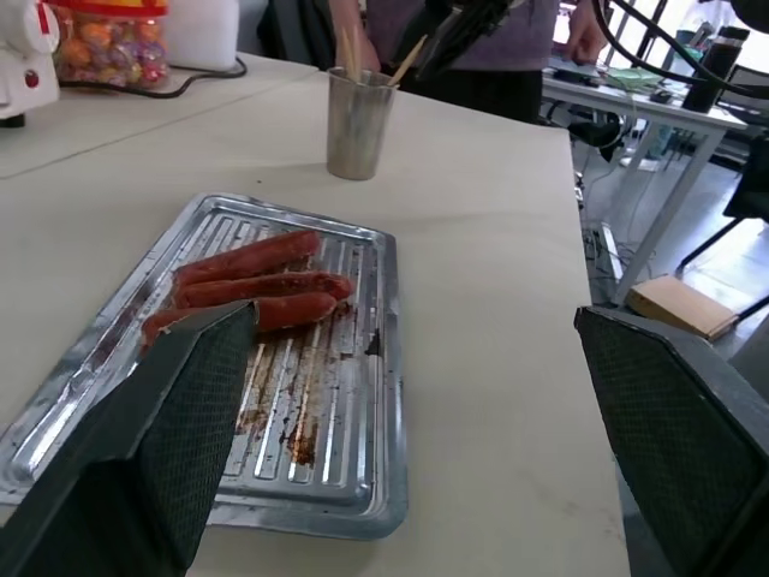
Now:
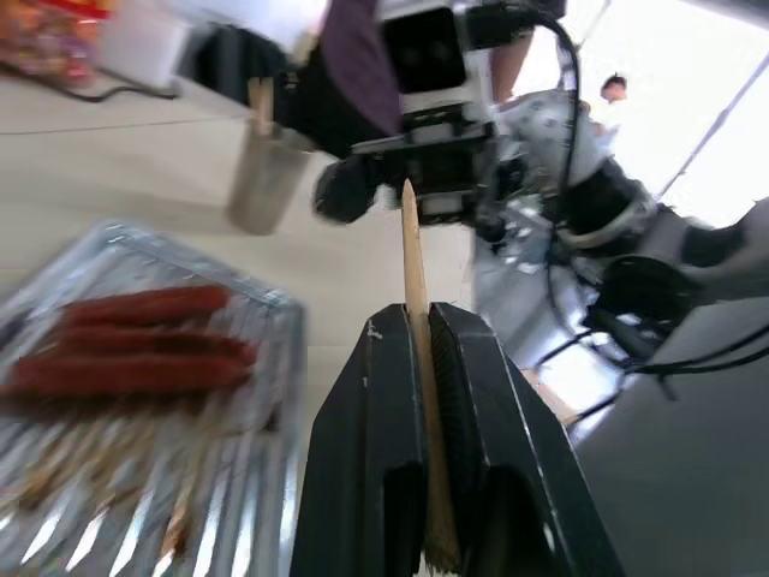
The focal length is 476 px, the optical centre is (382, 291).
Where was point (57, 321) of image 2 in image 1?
[174, 284]
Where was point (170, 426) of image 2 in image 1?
[283, 357]
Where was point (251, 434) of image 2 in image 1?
[356, 357]
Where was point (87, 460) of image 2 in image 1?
hidden
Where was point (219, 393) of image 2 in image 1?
[322, 325]
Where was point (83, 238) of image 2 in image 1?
[185, 213]
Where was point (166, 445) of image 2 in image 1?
[282, 373]
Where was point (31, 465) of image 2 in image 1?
hidden
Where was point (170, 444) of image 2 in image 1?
[285, 372]
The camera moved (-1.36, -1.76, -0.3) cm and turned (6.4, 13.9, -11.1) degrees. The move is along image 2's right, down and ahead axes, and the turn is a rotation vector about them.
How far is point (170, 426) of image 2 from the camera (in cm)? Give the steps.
Match in image 1: (283, 357)
Lens distortion: small
With the camera's turn undone = (283, 357) rotated by (-6.4, -13.9, 11.1) degrees = (132, 386)
Disparity in y = 386 − 426 = -40 px
Pixels from centre = 386 − 291 = 95 px
Depth = (focal length × move down − pixels from centre × move ahead) ÷ disparity = (476 × (-1.76) − 95 × (-0.3)) ÷ (-40) = (-837.76 − (-28.5)) ÷ (-40) = -809.26 ÷ (-40) = 20.2 cm
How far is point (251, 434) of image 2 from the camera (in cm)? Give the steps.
Match in image 1: (356, 357)
Lens distortion: small
With the camera's turn undone = (356, 357) rotated by (-6.4, -13.9, 11.1) degrees = (216, 398)
Disparity in y = 398 − 434 = -36 px
Pixels from centre = 398 − 291 = 107 px
Depth = (focal length × move down − pixels from centre × move ahead) ÷ disparity = (476 × (-1.76) − 107 × (-0.3)) ÷ (-36) = (-837.76 − (-32.1)) ÷ (-36) = -805.66 ÷ (-36) = 22.4 cm
